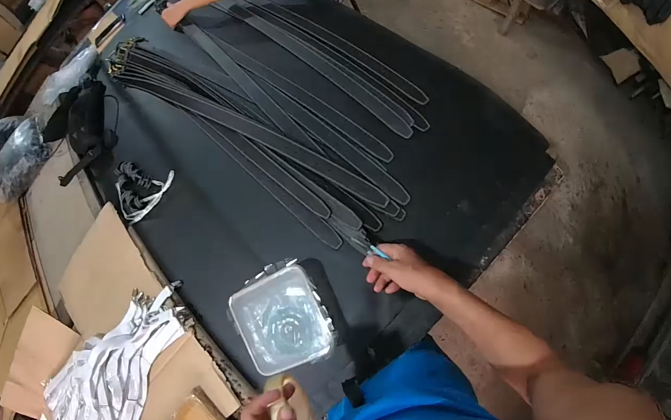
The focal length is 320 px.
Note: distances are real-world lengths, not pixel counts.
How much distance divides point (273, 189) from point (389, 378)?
0.398 meters

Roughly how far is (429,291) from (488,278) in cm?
96.4

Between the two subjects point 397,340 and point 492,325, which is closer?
point 492,325

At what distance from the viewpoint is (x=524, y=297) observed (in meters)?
1.184

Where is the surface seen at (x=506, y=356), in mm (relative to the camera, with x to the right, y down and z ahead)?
(227, 185, 349)

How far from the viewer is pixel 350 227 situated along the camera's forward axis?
1.884 ft

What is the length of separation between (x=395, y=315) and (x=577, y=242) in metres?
1.213

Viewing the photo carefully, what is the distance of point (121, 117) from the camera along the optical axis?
78.4 cm

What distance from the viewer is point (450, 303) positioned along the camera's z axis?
0.425 metres

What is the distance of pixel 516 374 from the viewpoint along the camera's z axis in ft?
1.098

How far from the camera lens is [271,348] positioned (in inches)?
20.97

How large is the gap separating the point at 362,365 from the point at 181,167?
0.585m

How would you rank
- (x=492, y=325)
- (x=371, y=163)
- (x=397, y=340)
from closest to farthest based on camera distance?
(x=492, y=325) < (x=397, y=340) < (x=371, y=163)

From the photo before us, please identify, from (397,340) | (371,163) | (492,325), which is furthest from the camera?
(371,163)

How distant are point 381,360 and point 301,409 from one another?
215 mm

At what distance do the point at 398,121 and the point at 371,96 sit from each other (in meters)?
0.079

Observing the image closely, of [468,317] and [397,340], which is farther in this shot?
[397,340]

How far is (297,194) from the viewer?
60.1 cm

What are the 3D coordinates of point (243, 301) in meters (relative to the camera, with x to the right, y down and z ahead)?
(-0.172, 0.165, 0.564)

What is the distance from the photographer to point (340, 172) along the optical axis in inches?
23.57

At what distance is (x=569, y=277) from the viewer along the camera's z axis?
115.0cm

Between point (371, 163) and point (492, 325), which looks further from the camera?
point (371, 163)

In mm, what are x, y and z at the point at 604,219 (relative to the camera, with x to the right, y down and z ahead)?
(1305, -21, 1173)
